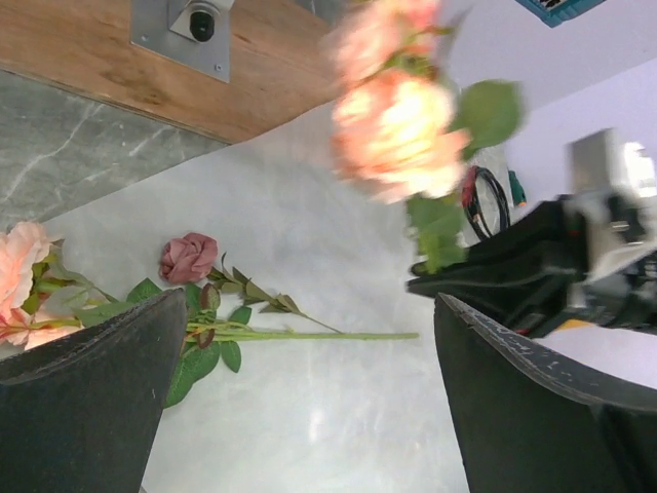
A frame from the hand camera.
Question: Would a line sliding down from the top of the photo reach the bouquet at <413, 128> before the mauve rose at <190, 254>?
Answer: Yes

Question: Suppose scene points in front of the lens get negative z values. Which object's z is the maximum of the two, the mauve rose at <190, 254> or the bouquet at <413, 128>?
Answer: The bouquet

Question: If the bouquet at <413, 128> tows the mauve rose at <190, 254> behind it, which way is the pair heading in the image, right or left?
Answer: Right

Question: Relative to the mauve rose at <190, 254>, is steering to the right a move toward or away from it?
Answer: Away from

